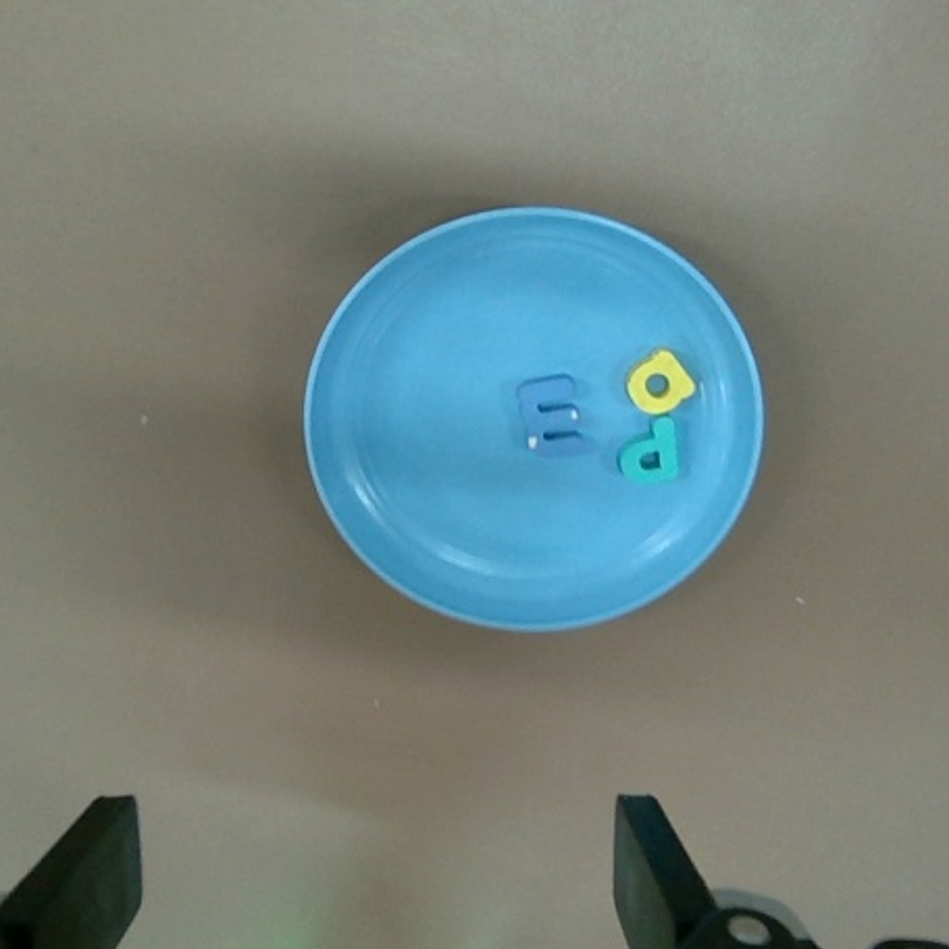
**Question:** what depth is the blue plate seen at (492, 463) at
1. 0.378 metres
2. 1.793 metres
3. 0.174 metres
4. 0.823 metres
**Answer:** 1.

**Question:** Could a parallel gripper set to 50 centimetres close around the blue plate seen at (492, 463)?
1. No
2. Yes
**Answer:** 2.

